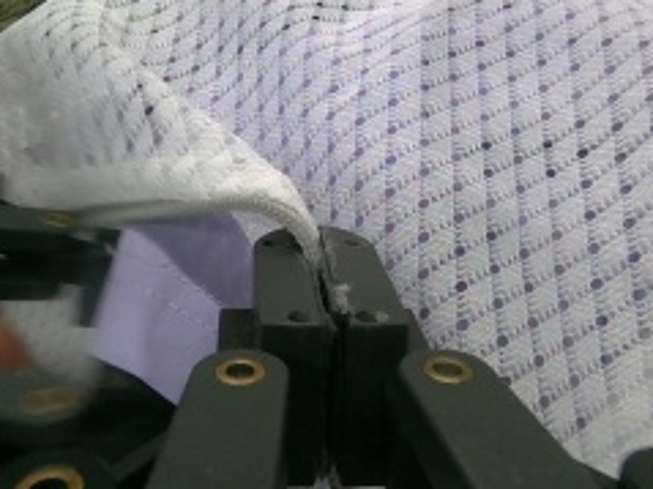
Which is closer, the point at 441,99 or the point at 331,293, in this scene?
the point at 331,293

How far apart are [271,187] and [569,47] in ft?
0.283

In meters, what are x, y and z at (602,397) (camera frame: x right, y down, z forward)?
(0.057, 0.032, 0.127)

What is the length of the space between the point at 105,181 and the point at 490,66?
9.3cm

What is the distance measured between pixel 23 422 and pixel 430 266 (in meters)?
0.084

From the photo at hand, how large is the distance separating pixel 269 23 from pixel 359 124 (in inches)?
1.53

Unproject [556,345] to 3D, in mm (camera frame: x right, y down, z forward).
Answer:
(48, 21, 129)

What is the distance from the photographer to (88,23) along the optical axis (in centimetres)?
13.0

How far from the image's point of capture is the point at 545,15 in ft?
0.490

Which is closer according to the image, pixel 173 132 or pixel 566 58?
pixel 173 132

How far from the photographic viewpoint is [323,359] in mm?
80

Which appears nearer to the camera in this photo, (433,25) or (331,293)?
(331,293)

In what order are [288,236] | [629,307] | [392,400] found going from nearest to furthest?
[392,400] → [288,236] → [629,307]

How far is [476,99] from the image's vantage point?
0.142 metres

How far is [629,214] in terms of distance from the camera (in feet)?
0.446

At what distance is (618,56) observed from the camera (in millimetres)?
147

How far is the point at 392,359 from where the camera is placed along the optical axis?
3.16 inches

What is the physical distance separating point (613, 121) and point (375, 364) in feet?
0.313

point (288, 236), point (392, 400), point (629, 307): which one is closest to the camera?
point (392, 400)

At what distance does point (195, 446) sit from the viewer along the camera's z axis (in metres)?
0.058

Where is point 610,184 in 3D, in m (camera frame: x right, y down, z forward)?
(0.062, -0.013, 0.137)

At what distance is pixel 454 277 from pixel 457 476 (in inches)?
2.99

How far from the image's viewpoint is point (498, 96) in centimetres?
14.3
